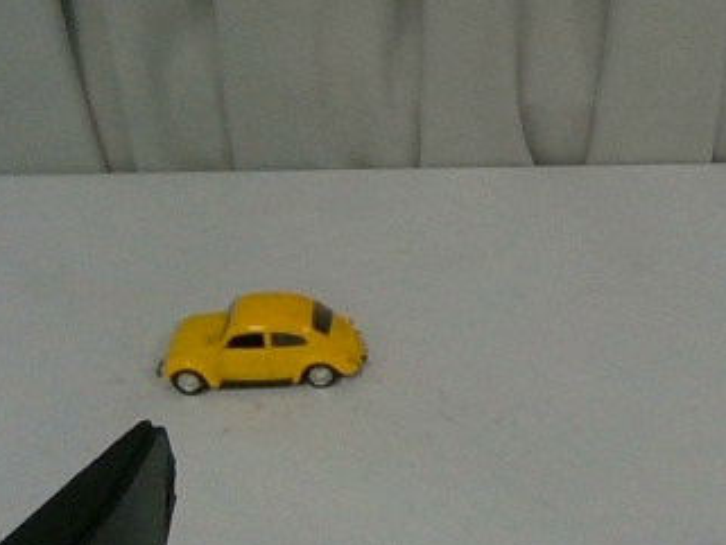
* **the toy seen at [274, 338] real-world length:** 9.4 cm.
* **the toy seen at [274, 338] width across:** 4.4 cm.
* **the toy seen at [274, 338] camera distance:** 44.0 cm.
